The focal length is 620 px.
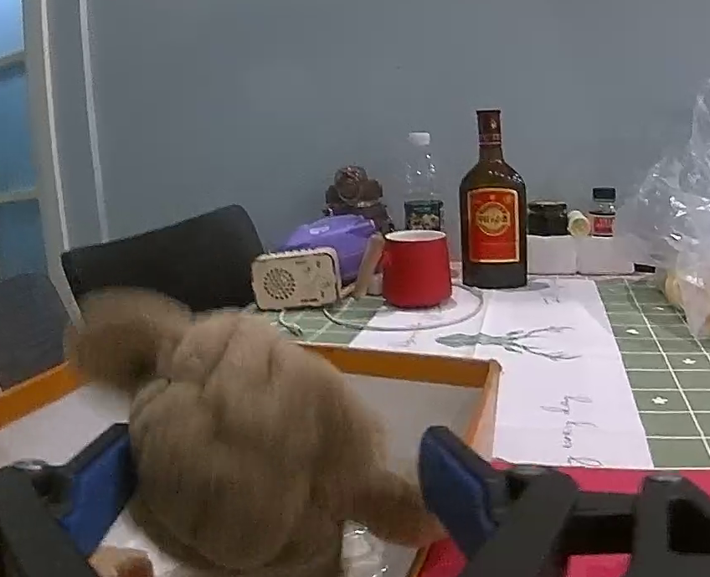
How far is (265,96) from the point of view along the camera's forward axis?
1.064 meters

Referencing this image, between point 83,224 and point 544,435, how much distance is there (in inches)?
42.30

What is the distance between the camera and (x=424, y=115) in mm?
1007

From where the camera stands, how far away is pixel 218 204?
3.715 feet

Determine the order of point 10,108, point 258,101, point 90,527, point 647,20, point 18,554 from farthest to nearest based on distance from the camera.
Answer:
point 10,108
point 258,101
point 647,20
point 90,527
point 18,554

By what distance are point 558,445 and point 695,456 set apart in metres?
0.103

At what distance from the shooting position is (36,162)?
1203 mm

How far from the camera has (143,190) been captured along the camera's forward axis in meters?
1.166

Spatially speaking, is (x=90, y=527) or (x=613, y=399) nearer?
(x=90, y=527)

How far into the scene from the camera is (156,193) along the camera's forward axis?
3.806 feet

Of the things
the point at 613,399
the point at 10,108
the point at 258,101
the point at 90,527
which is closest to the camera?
the point at 90,527

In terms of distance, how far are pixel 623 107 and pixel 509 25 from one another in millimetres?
226

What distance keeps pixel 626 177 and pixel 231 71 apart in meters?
0.705

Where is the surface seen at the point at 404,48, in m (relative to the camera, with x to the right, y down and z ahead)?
(0.089, -0.394, 0.987)

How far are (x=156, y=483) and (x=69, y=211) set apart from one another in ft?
4.128

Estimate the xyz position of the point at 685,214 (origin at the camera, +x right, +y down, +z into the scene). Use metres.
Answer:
(0.359, -0.078, 0.610)

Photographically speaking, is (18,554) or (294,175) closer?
(18,554)

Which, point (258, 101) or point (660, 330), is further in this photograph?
point (258, 101)

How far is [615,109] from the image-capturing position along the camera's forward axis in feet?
3.049

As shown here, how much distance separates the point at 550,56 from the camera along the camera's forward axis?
935 mm

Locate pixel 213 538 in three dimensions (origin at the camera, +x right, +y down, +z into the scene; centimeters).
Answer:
(-2.7, 4.9, 11.3)

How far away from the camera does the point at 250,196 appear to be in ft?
3.649

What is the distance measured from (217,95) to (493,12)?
0.509m
